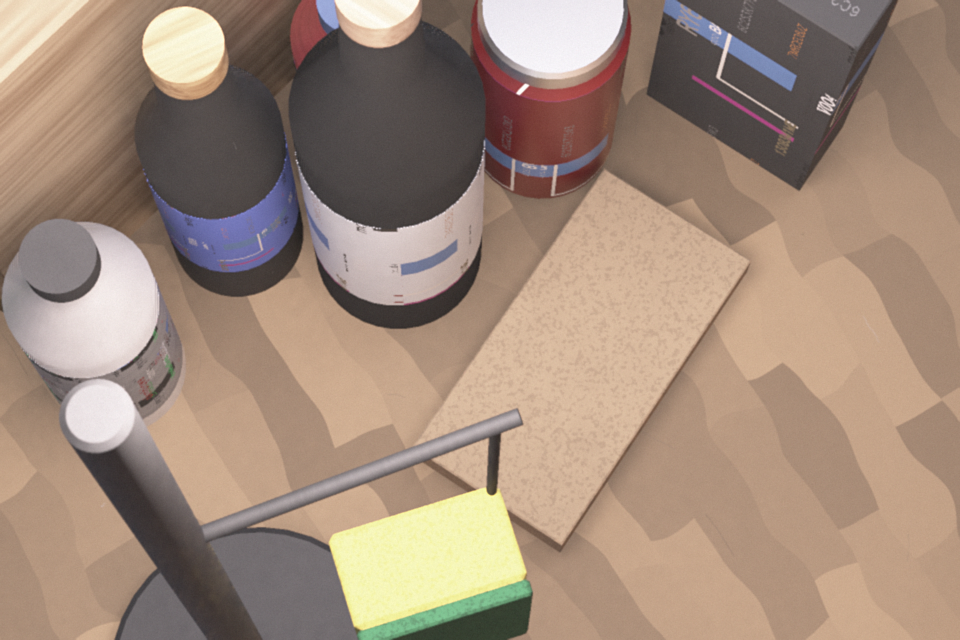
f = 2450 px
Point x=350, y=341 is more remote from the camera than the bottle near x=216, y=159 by 0.149m.
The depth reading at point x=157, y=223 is 1.126m.
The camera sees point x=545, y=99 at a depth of 1.002m.
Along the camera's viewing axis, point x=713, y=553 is 1.087m out.
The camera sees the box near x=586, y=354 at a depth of 1.090m.
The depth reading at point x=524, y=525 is 1.080m.
